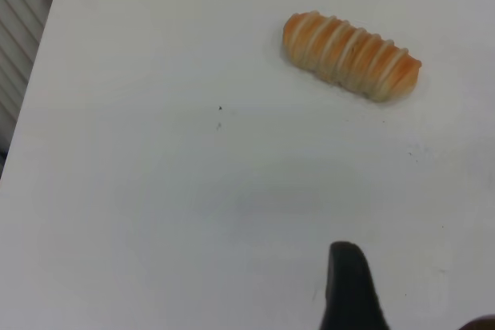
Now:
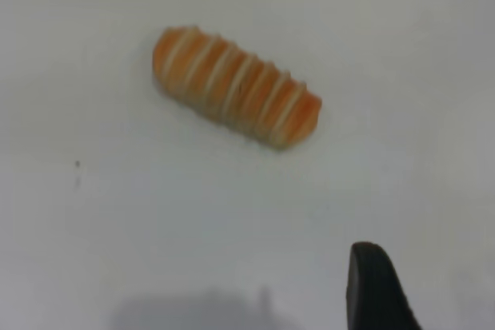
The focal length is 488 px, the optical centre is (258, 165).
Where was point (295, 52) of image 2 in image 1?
[395, 36]
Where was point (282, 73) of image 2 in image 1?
[387, 41]
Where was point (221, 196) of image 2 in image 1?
[335, 137]
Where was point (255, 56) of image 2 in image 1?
[364, 30]
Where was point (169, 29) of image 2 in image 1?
[295, 13]
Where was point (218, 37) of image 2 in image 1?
[334, 17]
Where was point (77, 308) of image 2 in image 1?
[223, 210]
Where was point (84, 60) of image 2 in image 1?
[229, 45]
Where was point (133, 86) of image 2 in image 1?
[265, 62]
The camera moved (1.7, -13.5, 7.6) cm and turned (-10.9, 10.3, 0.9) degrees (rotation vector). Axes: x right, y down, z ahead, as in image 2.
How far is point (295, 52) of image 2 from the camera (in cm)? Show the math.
Match in image 1: (395, 36)
Lens distortion: small
Without the rotation = (395, 36) rotated by (10.9, -10.3, -0.9) degrees = (307, -65)
Parallax in y = -65 - 52 = -117 px
Pixels from centre = -65 - 165 = -230 px
Depth = (focal length × move down - pixels from centre × move ahead) / parallax = (488 × (-13.5) - (-230) × 7.6) / (-117) = (-6588 - (-1748)) / (-117) = -4840 / (-117) = 41.4 cm
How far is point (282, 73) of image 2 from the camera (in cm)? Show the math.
Match in image 1: (387, 41)
Lens distortion: small
Without the rotation = (387, 41) rotated by (10.9, -10.3, -0.9) degrees = (299, -60)
Parallax in y = -60 - 73 = -133 px
Pixels from centre = -60 - 165 = -225 px
Depth = (focal length × move down - pixels from centre × move ahead) / parallax = (488 × (-13.5) - (-225) × 7.6) / (-133) = (-6588 - (-1710)) / (-133) = -4878 / (-133) = 36.7 cm
